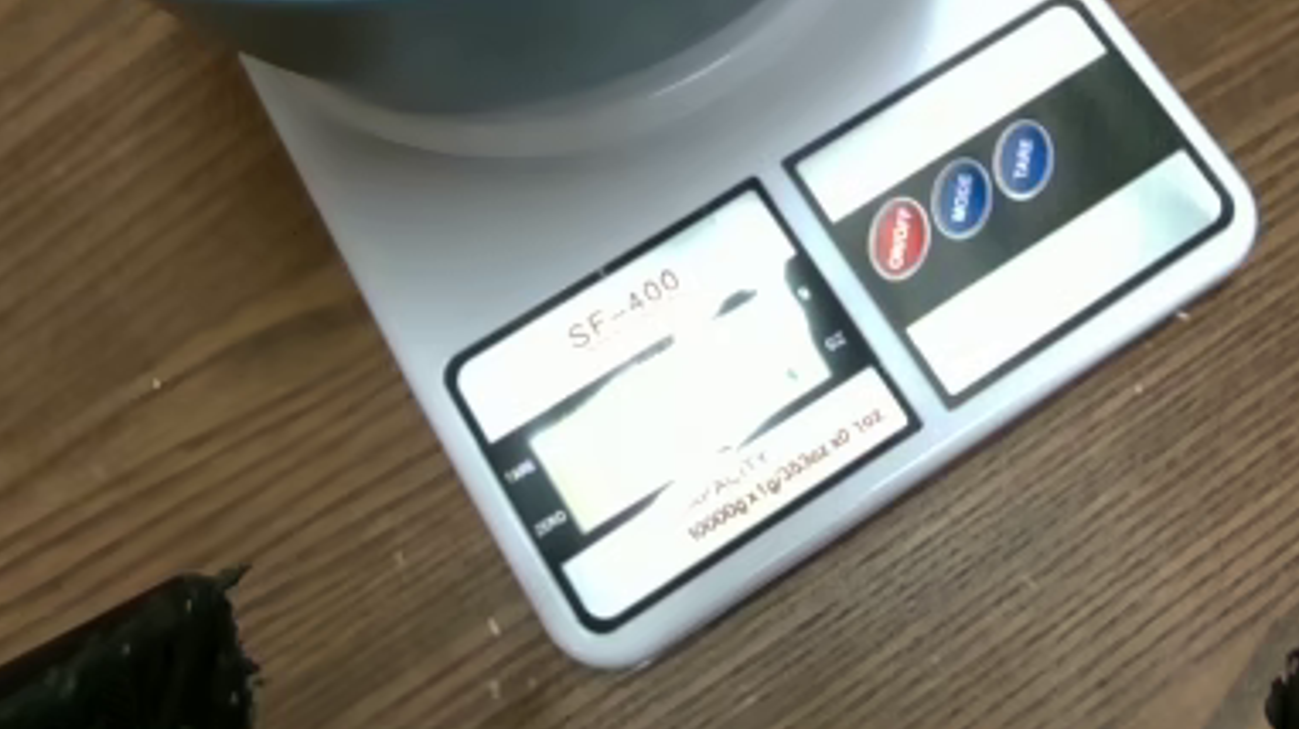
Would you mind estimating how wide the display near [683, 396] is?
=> 6.8 cm
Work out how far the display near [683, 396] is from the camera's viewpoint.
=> 19.9 cm
